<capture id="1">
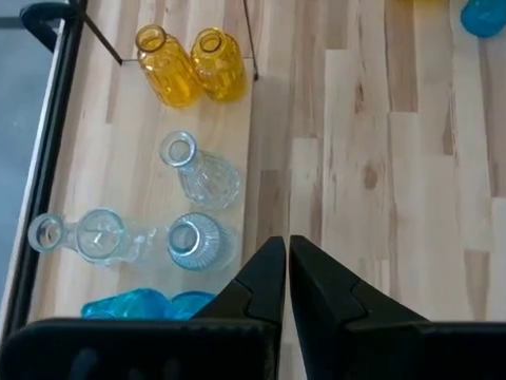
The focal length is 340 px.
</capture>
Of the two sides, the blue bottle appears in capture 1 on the right.
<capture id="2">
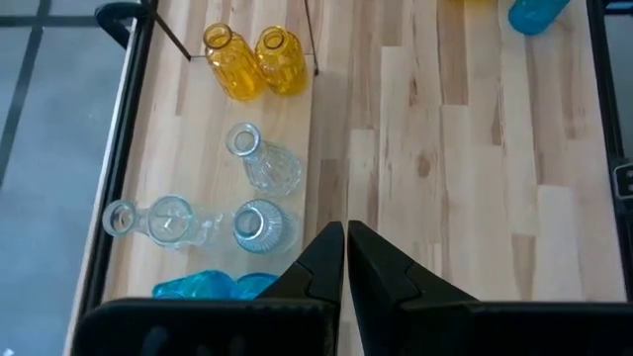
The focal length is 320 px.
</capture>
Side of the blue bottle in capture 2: right.
